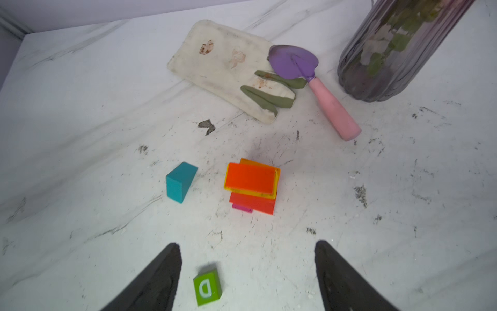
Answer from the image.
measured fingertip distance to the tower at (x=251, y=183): 9.1 cm
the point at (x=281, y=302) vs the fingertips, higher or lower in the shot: lower
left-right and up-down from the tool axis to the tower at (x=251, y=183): 0.8 cm to the right, 2.4 cm down
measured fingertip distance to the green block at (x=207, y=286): 17.9 cm
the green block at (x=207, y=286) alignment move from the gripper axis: 4.7 cm to the left, 15.9 cm down
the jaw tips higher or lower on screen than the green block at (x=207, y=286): higher
